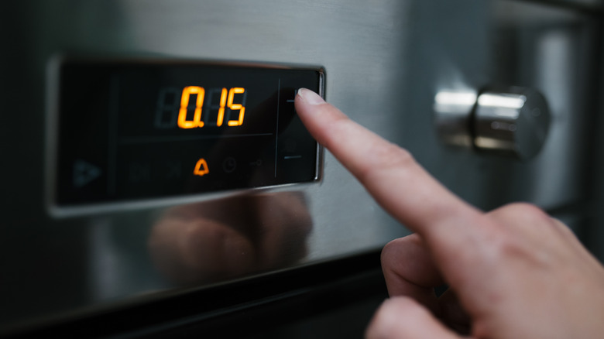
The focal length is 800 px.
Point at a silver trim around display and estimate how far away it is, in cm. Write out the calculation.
Pixel: (153, 201)
Opposite edges: (46, 150), (320, 145)
Apparent size = √((320 - 46)² + (150 - 145)²) = 274 px
True size ≈ 9.1 cm
Depth = focal length · true size / apparent size = 800 · 9.1 / 274 = 26.6 cm
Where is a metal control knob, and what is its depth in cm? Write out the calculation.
Pixel: (495, 121)
Opposite edges: (436, 114), (548, 125)
Apparent size = √((548 - 436)² + (125 - 114)²) = 113 px
True size ≈ 5.7 cm
Depth = focal length · true size / apparent size = 800 · 5.7 / 113 = 40.4 cm
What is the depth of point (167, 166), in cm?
28.8
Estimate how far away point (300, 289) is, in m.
0.35
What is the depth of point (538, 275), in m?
0.28
